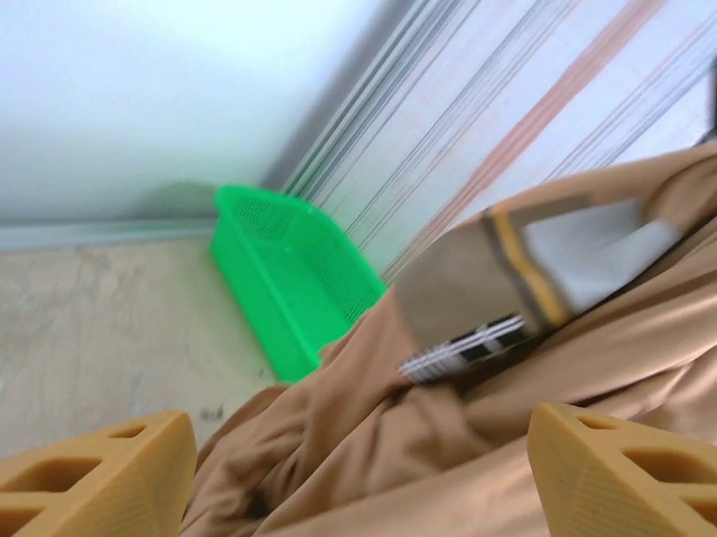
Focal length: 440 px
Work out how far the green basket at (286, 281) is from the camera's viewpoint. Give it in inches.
29.9 inches
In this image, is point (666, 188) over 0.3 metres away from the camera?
No
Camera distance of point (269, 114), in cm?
74.9 centimetres
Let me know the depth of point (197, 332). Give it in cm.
55.8 centimetres
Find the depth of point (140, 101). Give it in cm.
55.8 centimetres
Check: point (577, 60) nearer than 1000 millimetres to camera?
Yes
